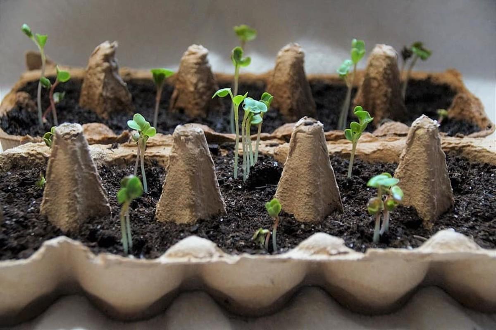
Tip to tip, the sprout @ (40, 47) measures about 48 mm.
In this image, the depth of the sprout @ (40, 47) is roughly 372 mm.
